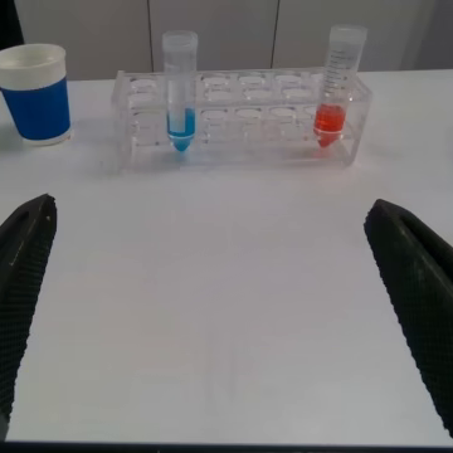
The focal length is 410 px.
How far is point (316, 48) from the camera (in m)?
1.22
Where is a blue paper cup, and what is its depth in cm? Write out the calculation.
Position in the image: (35, 105)
Endpoints: (25, 44), (32, 143)
Apparent size = √((32 − 25)² + (143 − 44)²) = 99 px
True size ≈ 10.8 cm
Distance from the camera = focal length × true size / apparent size = 410 × 10.8 / 99 = 44.7 cm
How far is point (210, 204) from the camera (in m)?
0.37
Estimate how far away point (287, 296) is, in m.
0.29
